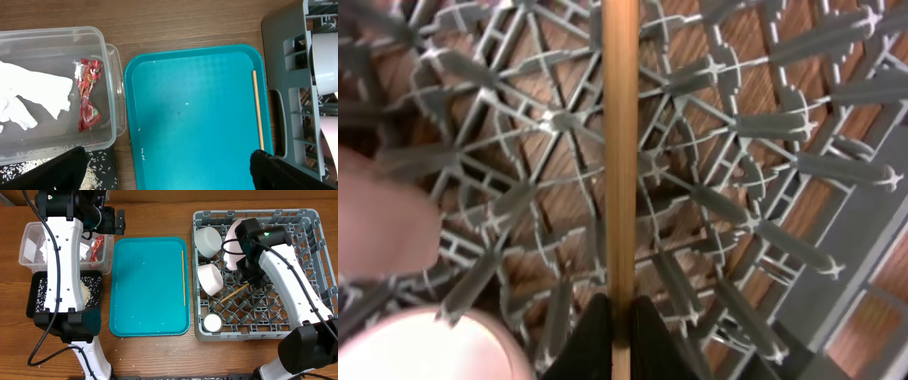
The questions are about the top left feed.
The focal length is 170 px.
[request] Under 30 centimetres from my fingertips to the red-and-silver foil wrapper located at 86,94?
[reply] yes
[request] Under 40 centimetres from my fingertips to the crumpled white paper tissue located at 31,98?
[reply] yes
[request] Under 60 centimetres from my fingertips to the teal serving tray located at 201,116?
[reply] yes
